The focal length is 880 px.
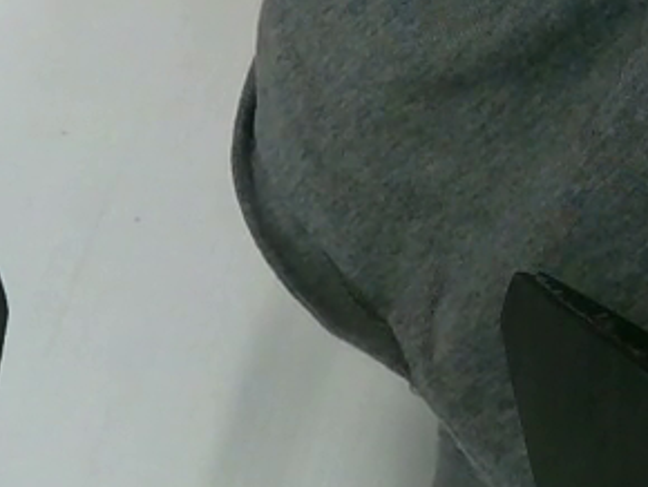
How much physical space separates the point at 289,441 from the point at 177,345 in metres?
0.058

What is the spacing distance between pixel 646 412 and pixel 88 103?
315mm

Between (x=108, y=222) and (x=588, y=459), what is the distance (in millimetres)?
255

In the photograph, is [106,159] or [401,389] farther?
[106,159]

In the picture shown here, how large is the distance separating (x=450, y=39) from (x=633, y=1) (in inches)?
1.24

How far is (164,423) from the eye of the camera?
0.294 m

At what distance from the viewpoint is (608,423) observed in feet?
0.374

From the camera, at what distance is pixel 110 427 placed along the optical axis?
0.302 m

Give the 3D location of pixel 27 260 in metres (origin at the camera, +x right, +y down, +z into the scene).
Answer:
(-0.124, 0.005, 0.351)

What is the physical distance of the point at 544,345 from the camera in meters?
0.138

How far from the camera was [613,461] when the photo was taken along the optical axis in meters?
0.113

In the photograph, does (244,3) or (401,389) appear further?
(244,3)

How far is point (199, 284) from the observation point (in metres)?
0.311

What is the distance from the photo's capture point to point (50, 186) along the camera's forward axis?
0.362 meters

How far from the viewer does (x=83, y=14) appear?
0.395 m

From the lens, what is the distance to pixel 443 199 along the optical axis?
0.555 ft

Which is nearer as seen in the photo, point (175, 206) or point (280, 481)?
point (280, 481)

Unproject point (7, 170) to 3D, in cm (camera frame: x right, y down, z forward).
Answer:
(-14.3, -3.5, 37.7)

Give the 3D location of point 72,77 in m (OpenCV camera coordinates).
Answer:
(-0.114, -0.078, 0.383)

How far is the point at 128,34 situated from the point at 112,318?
0.441 feet
